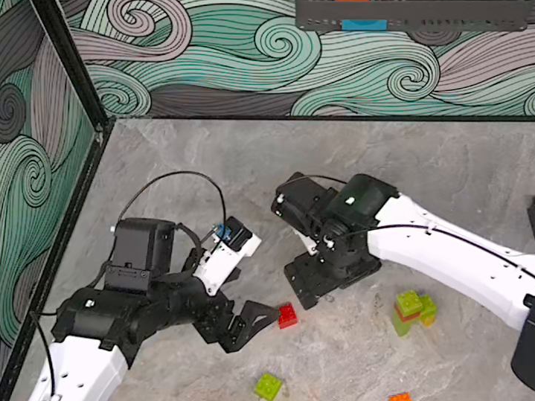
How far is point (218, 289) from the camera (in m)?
0.66
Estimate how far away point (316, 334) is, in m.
0.91
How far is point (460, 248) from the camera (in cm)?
54.2
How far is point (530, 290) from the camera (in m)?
0.51
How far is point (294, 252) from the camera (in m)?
1.02
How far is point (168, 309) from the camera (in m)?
0.63
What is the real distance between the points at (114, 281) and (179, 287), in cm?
8.3
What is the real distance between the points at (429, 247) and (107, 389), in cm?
33.6
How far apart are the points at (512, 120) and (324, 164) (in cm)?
45.8
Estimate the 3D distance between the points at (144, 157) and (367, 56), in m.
0.53
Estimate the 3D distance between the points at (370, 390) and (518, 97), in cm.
73.5
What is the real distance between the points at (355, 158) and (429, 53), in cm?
27.5
